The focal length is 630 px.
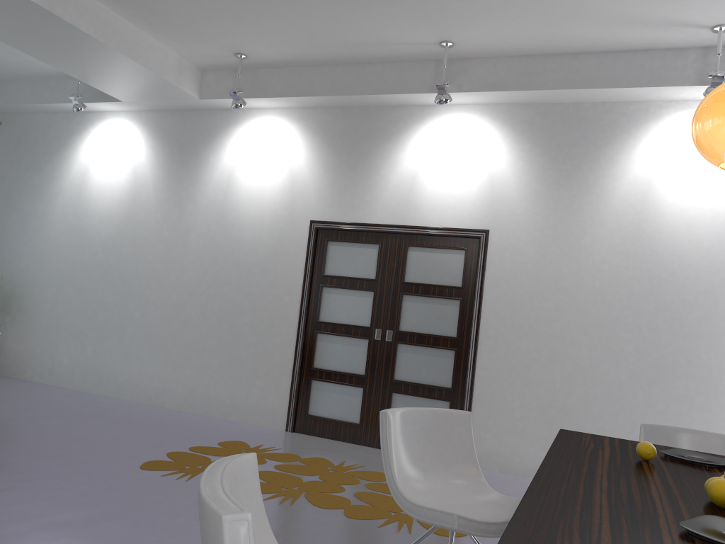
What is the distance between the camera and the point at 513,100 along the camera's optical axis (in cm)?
549

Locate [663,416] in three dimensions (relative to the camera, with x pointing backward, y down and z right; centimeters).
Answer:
(-489, 113, 234)

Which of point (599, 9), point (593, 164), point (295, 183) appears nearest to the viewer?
point (599, 9)

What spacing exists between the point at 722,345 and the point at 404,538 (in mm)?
2986

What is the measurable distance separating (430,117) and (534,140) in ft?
3.21

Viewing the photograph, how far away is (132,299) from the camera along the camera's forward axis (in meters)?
6.88

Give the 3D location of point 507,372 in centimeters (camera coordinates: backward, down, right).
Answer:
(-535, 86, 124)

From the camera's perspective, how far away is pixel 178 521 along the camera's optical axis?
11.0 ft

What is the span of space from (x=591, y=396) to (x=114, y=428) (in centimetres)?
399

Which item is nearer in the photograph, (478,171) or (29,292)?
(478,171)

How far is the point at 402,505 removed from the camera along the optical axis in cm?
253

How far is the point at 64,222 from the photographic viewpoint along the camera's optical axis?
24.2 feet

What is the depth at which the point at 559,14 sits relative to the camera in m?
4.53

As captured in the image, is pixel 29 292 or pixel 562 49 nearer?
pixel 562 49

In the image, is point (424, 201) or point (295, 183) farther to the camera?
point (295, 183)

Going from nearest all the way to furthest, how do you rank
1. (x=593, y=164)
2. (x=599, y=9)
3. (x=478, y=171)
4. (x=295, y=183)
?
(x=599, y=9), (x=593, y=164), (x=478, y=171), (x=295, y=183)

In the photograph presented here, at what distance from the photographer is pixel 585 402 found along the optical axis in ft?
16.7

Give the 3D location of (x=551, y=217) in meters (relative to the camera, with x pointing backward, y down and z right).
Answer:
(-5.35, -0.47, 1.61)

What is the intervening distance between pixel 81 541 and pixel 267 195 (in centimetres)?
403

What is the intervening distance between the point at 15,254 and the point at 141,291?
6.50 ft

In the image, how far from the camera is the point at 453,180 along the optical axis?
18.7 feet

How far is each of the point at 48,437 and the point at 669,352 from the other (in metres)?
4.85

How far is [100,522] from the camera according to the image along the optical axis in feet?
10.5
